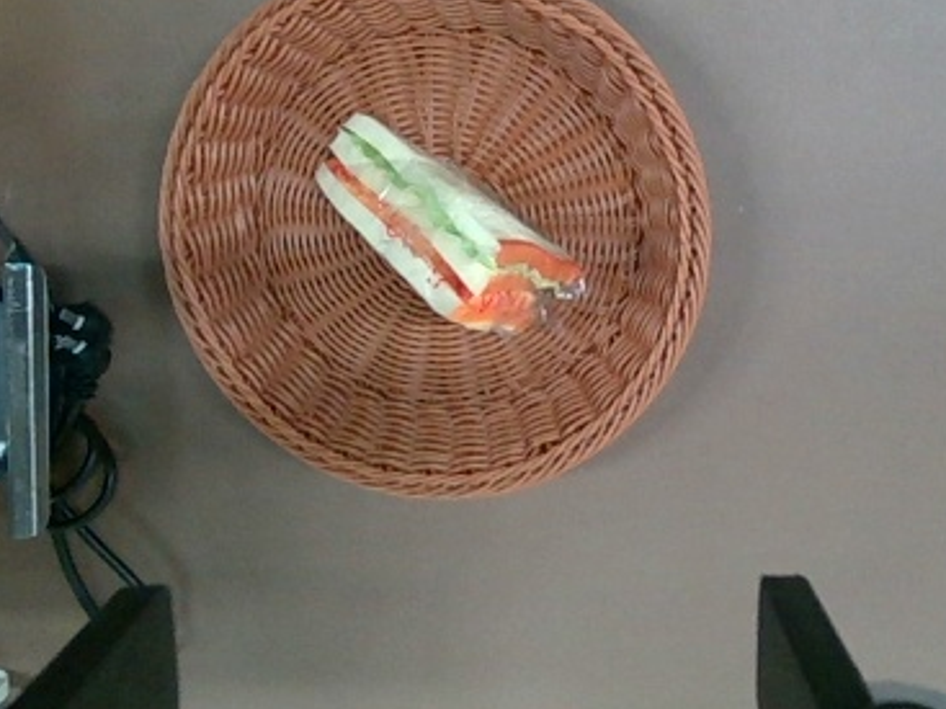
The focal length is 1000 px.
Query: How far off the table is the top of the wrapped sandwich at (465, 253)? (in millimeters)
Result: 128 mm
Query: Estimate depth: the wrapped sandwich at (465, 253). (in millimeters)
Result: 464 mm
